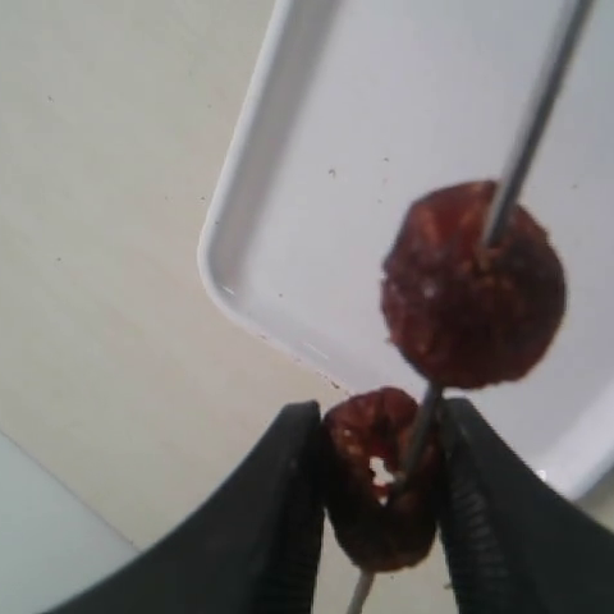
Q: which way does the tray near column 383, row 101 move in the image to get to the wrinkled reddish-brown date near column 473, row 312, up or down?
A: down
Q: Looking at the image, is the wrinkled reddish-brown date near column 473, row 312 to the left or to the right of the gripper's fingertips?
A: right
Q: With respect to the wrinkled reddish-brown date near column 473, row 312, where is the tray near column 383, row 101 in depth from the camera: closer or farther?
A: farther
